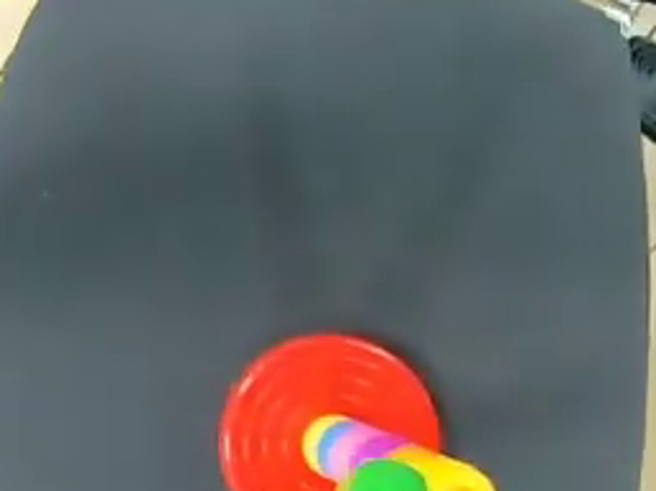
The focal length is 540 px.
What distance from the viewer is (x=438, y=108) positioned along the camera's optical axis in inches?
19.66

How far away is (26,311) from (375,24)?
0.418 metres

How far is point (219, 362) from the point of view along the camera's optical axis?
40.7 cm

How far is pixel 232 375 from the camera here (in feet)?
1.331

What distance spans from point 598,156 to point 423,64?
20.8 cm

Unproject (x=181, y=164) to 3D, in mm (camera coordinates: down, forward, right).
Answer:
(-71, 446, -125)

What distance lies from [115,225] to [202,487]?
221 millimetres

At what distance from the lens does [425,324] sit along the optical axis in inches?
17.32

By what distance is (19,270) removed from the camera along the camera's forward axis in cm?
40.1

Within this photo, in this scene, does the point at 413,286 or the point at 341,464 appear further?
the point at 413,286

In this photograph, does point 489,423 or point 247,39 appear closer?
point 489,423

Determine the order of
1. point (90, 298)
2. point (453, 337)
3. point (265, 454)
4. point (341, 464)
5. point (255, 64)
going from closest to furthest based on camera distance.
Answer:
point (341, 464), point (265, 454), point (90, 298), point (453, 337), point (255, 64)

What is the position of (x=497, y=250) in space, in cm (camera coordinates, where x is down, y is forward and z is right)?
(0.3, 46.7, 15.1)

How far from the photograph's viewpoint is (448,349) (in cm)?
43.7

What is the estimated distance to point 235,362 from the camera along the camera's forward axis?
409 millimetres

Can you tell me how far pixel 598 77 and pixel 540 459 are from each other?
42.9 cm

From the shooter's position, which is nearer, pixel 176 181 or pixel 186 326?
pixel 186 326

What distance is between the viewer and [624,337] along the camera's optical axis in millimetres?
464

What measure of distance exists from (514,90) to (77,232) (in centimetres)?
43.7

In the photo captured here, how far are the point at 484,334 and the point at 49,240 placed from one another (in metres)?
0.381

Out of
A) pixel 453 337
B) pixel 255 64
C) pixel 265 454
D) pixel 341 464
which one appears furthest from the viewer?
pixel 255 64

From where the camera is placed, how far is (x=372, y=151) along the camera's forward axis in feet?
1.562

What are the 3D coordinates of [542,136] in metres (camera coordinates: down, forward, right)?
(-0.117, 0.511, 0.214)
